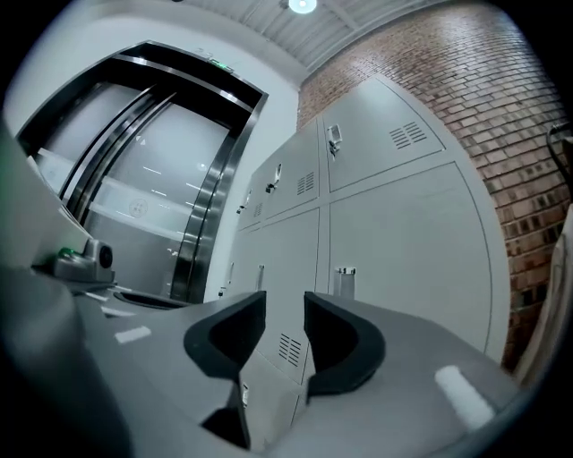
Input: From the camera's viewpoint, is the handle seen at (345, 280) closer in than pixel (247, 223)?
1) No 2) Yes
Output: 2)
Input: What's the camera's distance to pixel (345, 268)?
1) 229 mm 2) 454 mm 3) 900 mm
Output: 1)
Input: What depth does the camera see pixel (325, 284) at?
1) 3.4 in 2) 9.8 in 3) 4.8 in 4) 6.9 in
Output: 2)
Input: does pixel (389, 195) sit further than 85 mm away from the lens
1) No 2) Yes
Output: 2)
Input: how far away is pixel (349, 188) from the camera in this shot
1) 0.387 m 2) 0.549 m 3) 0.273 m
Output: 3)
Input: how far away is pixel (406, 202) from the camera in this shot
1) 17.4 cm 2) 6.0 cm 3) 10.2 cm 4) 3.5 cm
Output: 1)
